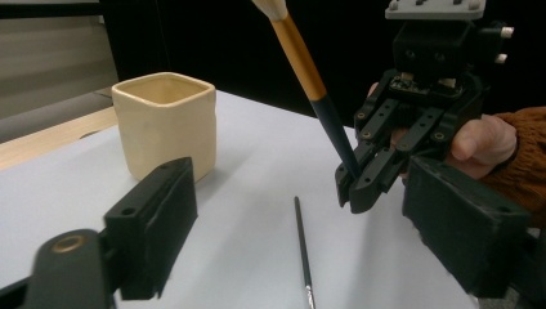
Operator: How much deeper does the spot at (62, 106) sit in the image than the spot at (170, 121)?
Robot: Approx. 48.6 inches.
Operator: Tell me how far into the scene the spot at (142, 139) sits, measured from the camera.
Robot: Approx. 10.7 inches.
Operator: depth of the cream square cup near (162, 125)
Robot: Approx. 10.2 inches.
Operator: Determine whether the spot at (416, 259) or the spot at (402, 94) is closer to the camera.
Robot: The spot at (402, 94).
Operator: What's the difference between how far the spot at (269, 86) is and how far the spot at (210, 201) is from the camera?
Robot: Approx. 23.9 inches.
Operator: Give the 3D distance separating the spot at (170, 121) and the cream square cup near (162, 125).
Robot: Approx. 0.3 inches.
